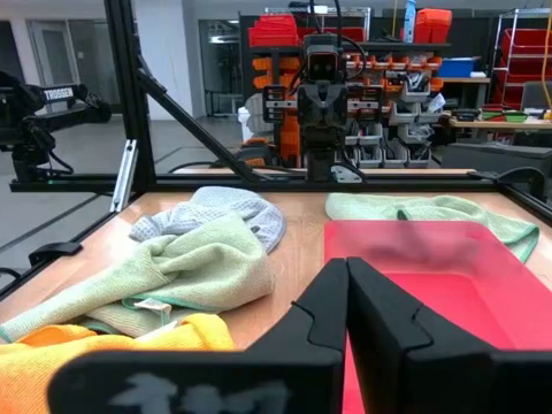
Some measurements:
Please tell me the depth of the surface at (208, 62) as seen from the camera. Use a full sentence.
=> The distance from the camera to the surface at (208, 62) is 5.120 m.
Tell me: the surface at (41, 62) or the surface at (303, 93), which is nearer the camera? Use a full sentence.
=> Looking at the surface at (41, 62) and the surface at (303, 93), the camera sits closer to the surface at (303, 93).
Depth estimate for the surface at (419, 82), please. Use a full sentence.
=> The estimated depth of the surface at (419, 82) from the camera is 2.188 m.
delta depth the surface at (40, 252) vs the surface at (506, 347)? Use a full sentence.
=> Depth-wise, the surface at (40, 252) exceeds the surface at (506, 347) by 0.212 m.
